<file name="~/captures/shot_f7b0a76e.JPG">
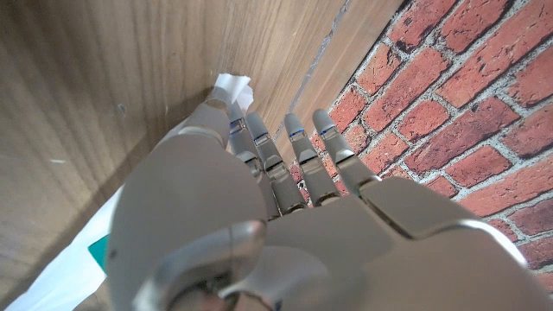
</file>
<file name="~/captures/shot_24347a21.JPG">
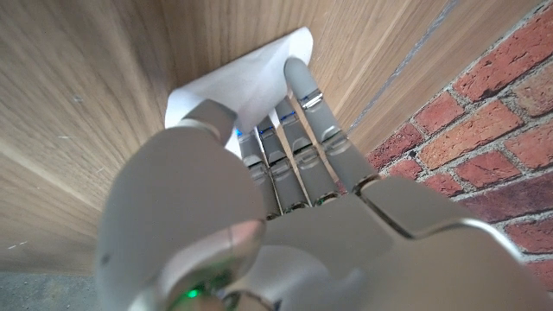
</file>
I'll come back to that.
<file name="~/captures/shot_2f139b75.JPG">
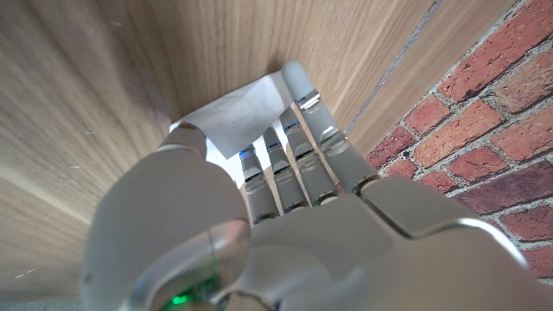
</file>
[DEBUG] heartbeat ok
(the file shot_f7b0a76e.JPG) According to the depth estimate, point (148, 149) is 11.4 cm from the camera.
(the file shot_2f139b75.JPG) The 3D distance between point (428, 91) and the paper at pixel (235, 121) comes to 51.7 cm.
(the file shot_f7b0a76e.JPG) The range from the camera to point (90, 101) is 7.6 cm.
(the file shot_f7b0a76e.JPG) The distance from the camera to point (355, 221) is 6.0 cm.
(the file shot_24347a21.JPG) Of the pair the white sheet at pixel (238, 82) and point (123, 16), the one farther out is the white sheet at pixel (238, 82).
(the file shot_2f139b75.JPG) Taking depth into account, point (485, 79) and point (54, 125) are 59.9 cm apart.
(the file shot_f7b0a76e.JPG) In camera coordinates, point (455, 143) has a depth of 40.6 cm.
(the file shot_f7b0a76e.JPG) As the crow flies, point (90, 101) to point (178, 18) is 4.7 cm.
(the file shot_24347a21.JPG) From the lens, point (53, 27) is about 7.8 cm away.
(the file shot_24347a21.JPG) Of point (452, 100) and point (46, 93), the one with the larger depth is point (452, 100).
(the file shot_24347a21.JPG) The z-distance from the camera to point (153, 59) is 10.3 cm.
